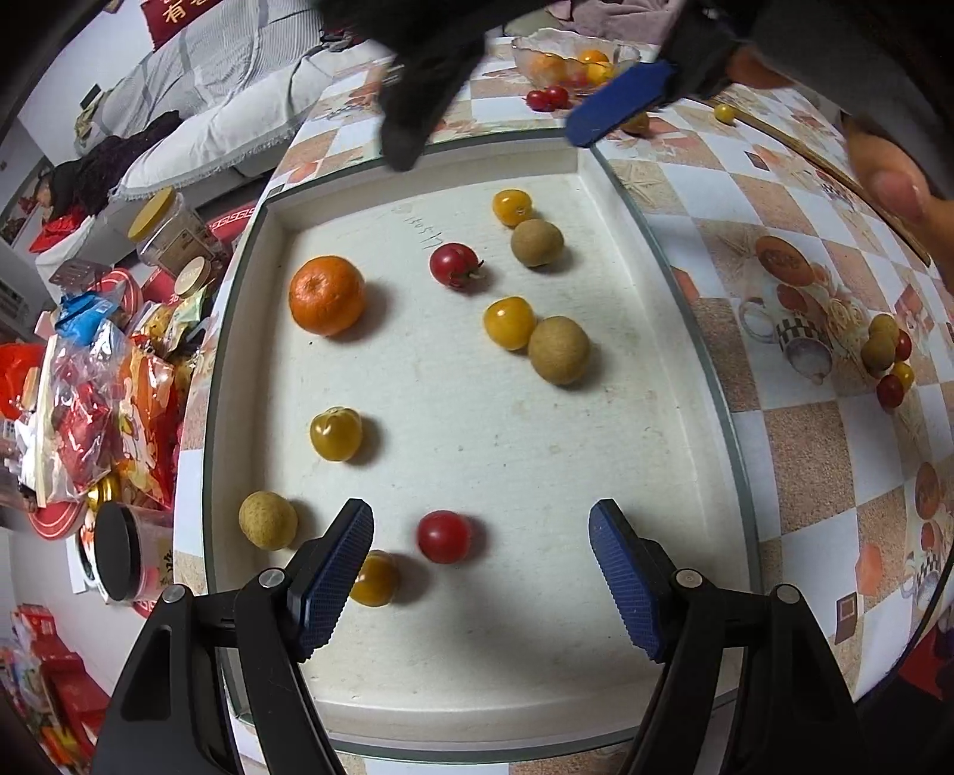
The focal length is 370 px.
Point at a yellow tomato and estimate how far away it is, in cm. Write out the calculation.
Pixel: (508, 318)
Endpoints: (499, 300), (522, 347)
Apparent size = sqrt((522 - 499)^2 + (347 - 300)^2) = 52 px
True size ≈ 2.1 cm
Depth = focal length * true size / apparent size = 370 * 2.1 / 52 = 14.9 cm
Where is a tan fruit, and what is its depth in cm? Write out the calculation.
Pixel: (558, 348)
Endpoints: (543, 378), (576, 323)
Apparent size = sqrt((576 - 543)^2 + (378 - 323)^2) = 64 px
True size ≈ 2.5 cm
Depth = focal length * true size / apparent size = 370 * 2.5 / 64 = 14.5 cm
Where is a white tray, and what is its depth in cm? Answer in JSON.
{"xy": [505, 655], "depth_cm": 12.0}
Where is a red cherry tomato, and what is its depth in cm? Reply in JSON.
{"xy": [442, 534], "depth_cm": 12.1}
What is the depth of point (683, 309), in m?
0.126
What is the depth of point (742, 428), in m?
0.140
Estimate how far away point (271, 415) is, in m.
0.165
